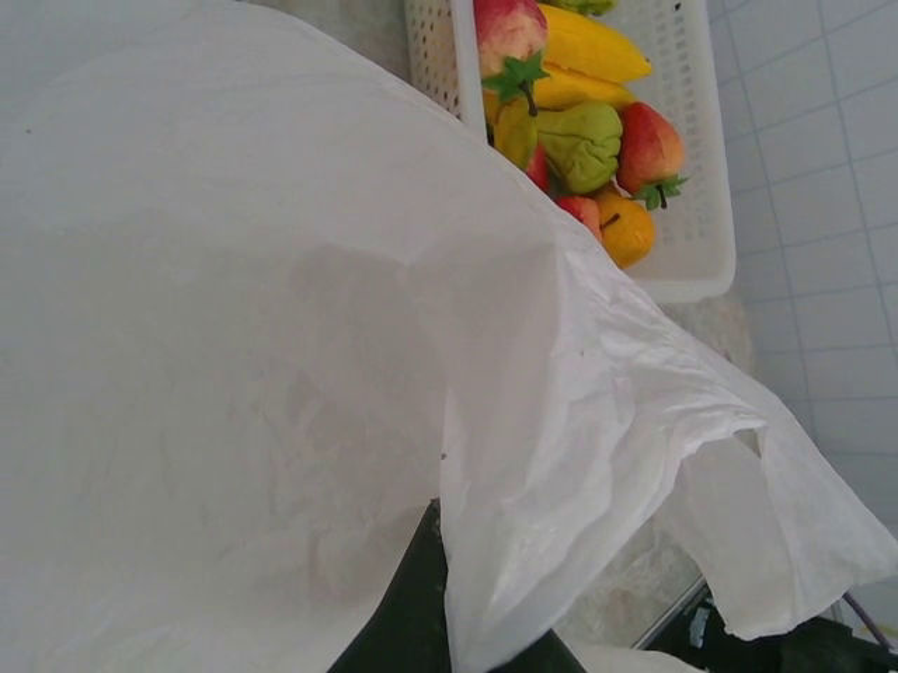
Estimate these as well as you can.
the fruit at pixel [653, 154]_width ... 2 inches
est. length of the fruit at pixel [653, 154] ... 3 inches
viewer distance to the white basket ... 17 inches
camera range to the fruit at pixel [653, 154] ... 16 inches
